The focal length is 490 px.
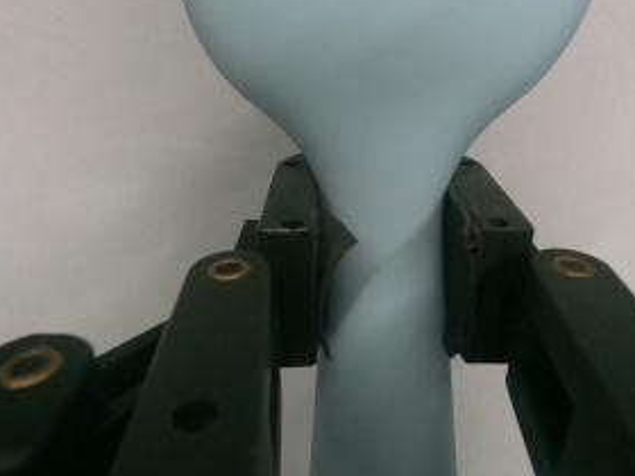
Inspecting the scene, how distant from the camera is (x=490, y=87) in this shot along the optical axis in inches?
2.98

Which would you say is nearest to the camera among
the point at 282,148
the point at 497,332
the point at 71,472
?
the point at 71,472

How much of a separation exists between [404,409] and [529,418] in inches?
0.83

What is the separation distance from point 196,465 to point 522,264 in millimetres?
54

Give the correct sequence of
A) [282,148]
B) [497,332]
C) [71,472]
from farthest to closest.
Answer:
1. [282,148]
2. [497,332]
3. [71,472]

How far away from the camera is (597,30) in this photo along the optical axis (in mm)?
174

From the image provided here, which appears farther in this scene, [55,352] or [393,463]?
[393,463]

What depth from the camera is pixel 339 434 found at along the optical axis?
0.09 m

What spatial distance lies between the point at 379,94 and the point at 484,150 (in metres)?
0.10

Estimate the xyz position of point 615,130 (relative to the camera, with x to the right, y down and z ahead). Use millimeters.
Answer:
(104, -38, 164)

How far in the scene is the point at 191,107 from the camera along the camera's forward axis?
0.16 meters

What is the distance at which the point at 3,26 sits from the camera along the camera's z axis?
0.554ft

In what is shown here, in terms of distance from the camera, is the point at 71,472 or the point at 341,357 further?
the point at 341,357

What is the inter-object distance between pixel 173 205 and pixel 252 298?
94 millimetres

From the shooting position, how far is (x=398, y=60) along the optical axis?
0.07 meters

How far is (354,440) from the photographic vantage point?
0.09m

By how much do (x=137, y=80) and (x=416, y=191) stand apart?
11.8 centimetres

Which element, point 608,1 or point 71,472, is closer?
point 71,472

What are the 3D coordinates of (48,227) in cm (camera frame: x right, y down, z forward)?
(-8.0, -0.3, 15.1)

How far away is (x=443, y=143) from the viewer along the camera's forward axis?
8.2 centimetres

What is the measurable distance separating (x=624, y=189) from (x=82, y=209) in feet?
0.57

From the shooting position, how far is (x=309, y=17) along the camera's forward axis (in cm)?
7.1

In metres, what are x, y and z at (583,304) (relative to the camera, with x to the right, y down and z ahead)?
(0.035, 0.009, 0.063)
